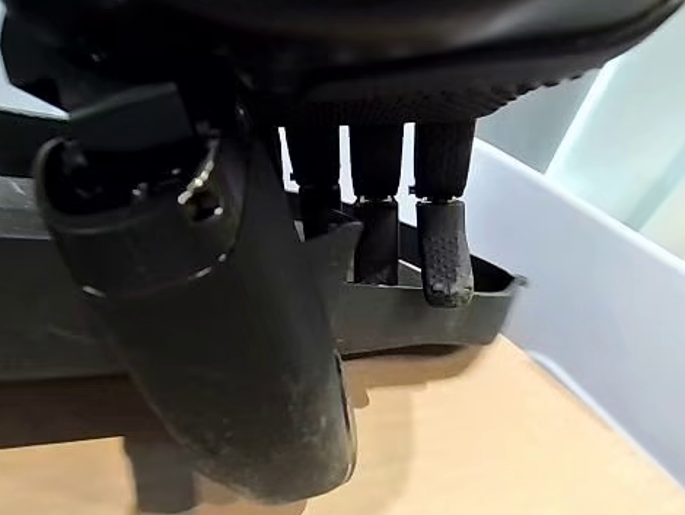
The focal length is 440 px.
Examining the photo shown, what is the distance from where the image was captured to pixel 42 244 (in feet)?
0.27

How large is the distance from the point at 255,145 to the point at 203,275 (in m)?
0.02

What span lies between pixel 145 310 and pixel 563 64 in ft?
0.21

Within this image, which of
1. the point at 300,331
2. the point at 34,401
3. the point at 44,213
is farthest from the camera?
the point at 34,401

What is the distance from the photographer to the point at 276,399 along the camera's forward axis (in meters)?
0.08

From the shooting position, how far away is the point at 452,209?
5.54 inches

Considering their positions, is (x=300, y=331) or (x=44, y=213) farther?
(x=300, y=331)

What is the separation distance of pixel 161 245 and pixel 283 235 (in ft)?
0.06

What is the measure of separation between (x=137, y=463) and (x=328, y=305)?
0.214 ft

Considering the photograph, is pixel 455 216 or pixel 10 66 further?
pixel 455 216

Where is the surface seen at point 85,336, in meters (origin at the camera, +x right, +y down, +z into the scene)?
(-0.056, 0.017, 0.094)

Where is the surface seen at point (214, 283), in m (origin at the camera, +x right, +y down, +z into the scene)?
(-0.018, 0.004, 0.063)

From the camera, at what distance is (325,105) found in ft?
0.23

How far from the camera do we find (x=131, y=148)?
5.8 cm

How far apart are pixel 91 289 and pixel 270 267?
0.03 m

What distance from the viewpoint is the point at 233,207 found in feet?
0.20

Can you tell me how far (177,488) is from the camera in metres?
0.11

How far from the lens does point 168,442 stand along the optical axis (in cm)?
12.2

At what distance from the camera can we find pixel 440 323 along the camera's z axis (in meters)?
0.18

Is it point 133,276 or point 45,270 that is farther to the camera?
point 45,270

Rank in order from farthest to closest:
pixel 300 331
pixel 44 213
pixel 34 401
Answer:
pixel 34 401 > pixel 300 331 > pixel 44 213

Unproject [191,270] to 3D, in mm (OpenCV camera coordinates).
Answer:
(-21, 2, 61)
